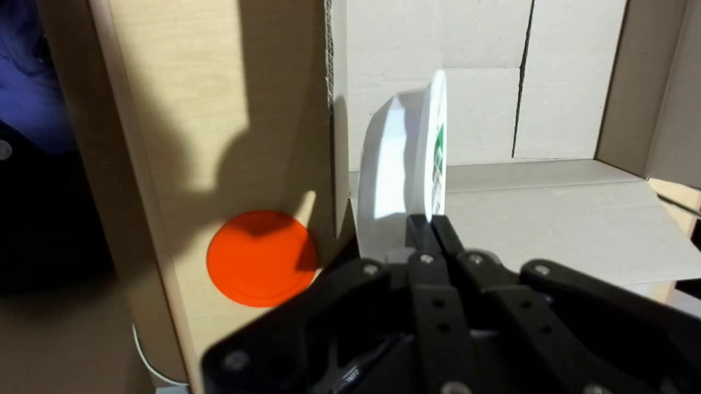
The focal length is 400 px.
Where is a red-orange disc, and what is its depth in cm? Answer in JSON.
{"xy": [261, 253], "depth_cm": 56.9}
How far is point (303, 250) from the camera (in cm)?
57.6
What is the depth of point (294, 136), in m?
0.529
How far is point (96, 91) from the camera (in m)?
0.541
